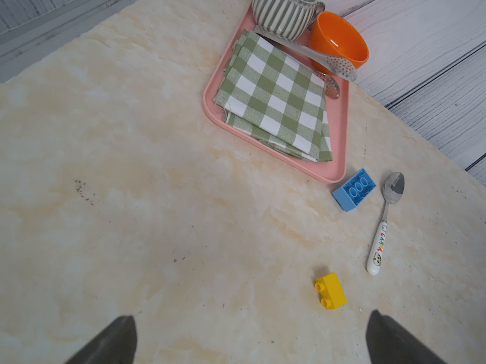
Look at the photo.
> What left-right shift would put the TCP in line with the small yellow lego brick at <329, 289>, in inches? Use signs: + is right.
3.6
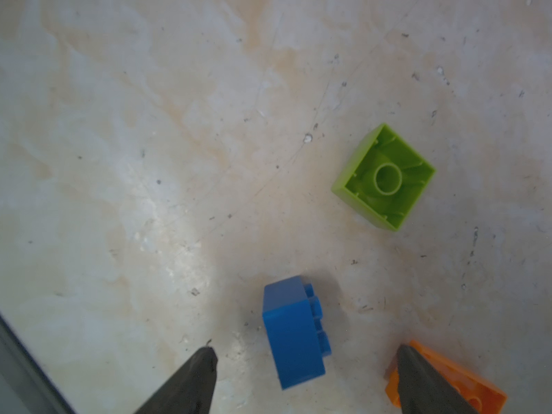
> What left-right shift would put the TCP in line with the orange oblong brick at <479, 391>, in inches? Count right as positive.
3.8
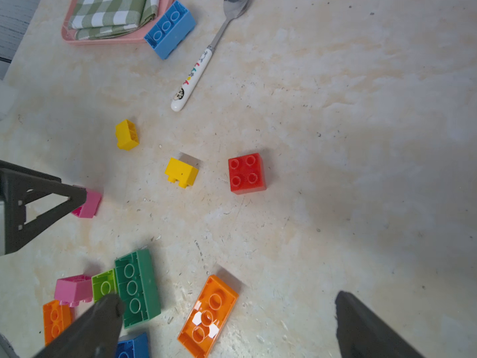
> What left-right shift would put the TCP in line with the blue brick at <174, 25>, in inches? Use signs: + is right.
-2.8
